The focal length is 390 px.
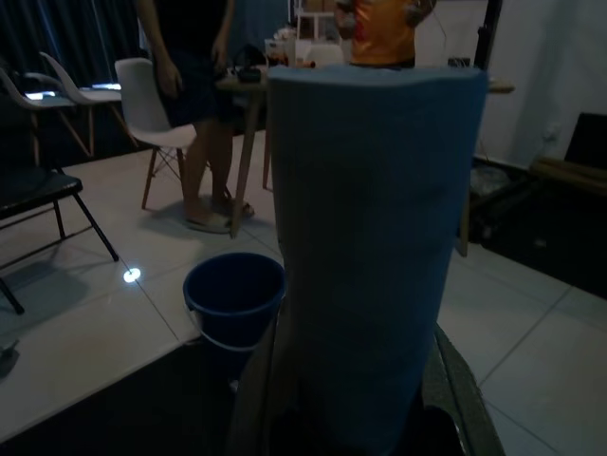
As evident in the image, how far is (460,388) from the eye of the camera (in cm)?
7.0

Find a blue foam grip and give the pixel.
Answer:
(369, 247)

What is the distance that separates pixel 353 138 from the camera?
0.187 ft

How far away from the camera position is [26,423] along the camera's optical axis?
0.999 metres

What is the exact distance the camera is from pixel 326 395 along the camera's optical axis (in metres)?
0.066

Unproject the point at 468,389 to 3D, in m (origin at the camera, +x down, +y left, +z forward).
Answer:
(0.031, -0.031, 0.074)

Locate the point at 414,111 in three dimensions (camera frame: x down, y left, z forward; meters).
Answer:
(-0.017, -0.016, 0.056)

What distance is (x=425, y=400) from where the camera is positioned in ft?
0.221

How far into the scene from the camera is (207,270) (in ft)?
3.865

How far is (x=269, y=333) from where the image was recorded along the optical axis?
3.17 inches

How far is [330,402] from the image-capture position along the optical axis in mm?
66

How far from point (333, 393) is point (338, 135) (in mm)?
42
